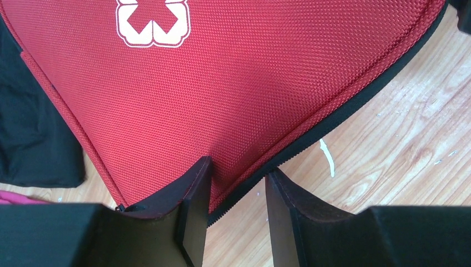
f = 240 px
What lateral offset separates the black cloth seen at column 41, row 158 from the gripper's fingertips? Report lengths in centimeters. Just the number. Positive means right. -26.5
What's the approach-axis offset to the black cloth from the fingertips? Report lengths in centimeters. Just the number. 9.3
